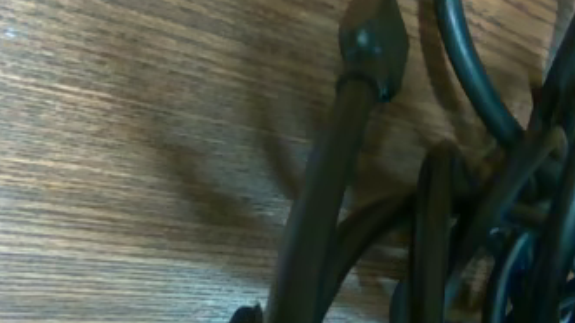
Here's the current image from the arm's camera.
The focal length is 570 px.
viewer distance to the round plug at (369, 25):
98 mm
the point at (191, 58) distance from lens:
110 mm
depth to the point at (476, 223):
129 mm
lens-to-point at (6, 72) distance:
97 mm
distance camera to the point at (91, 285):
119 mm
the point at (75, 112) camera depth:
104 mm
